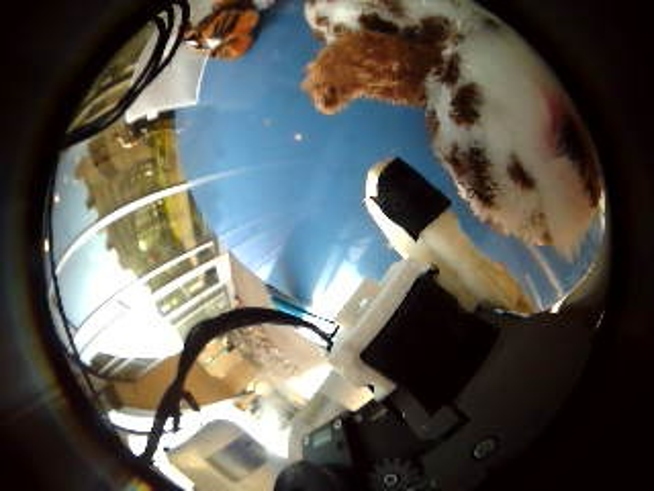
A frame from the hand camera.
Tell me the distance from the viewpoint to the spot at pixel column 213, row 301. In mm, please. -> Approximately 3055 mm
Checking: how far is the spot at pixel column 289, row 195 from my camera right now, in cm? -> Approximately 15.2 cm
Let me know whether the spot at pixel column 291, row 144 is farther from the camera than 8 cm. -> Yes
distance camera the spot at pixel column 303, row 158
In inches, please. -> Approximately 4.9 in
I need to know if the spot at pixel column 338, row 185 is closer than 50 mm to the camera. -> No
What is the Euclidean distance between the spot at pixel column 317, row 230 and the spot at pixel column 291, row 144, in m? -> Approximately 0.085 m
